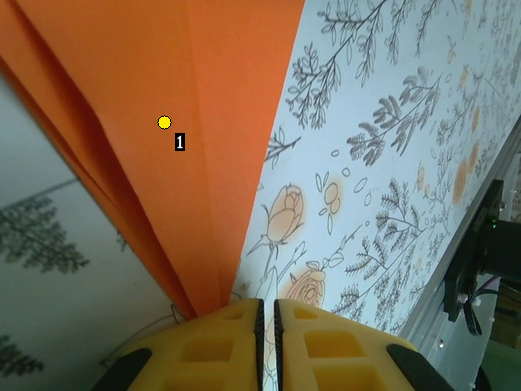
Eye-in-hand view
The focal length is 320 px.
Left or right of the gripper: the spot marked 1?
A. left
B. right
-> A.
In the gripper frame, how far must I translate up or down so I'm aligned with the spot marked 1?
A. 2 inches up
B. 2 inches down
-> A.
